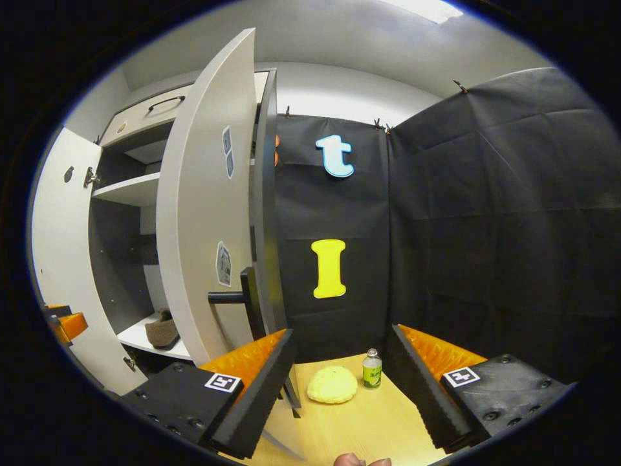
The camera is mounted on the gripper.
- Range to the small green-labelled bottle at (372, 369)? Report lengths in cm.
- I'd estimate 49.0 centimetres.
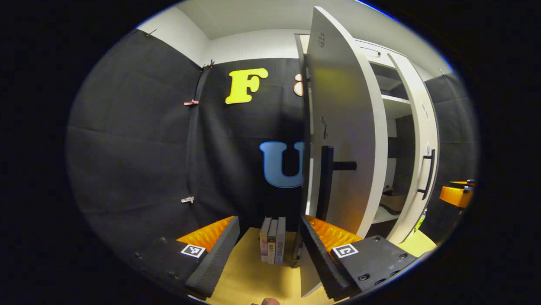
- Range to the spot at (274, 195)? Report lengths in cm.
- I'd estimate 89.8 centimetres.
